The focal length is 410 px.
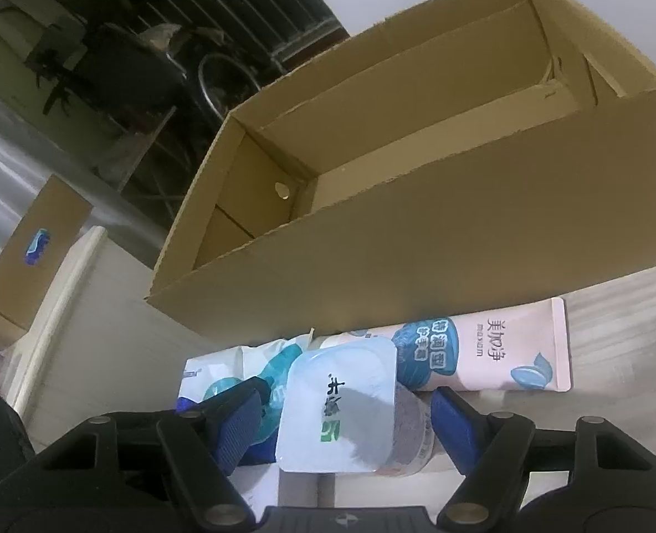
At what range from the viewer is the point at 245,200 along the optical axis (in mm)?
352

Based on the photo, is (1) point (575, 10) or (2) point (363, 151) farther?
(2) point (363, 151)

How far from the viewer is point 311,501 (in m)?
0.225

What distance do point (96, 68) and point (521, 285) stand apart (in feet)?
5.198

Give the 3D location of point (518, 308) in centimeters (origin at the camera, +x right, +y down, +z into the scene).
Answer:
(10.6, 2.3, 21.0)

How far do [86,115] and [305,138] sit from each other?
4.748 ft

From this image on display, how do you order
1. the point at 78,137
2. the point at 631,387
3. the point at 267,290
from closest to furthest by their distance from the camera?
the point at 631,387 → the point at 267,290 → the point at 78,137

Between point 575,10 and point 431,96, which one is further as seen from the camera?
point 431,96

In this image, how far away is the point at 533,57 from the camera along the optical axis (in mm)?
281

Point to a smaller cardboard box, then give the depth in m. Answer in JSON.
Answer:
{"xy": [29, 261], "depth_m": 0.572}

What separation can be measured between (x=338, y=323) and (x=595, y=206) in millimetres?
162

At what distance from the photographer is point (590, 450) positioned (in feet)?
0.207

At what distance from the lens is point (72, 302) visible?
51.9 centimetres

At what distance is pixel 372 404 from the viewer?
179 mm

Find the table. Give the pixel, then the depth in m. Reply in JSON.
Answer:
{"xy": [655, 362], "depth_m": 0.150}

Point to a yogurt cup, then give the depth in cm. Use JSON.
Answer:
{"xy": [339, 411], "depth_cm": 18.6}

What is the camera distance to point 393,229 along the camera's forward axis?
0.181 meters

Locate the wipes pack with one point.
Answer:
[234, 373]

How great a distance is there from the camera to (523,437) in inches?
2.94

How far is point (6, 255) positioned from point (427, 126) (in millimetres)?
673

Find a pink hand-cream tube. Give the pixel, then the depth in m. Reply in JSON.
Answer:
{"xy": [495, 350], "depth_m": 0.199}

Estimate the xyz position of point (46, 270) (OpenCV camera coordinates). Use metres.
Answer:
(-0.492, -0.003, 0.593)
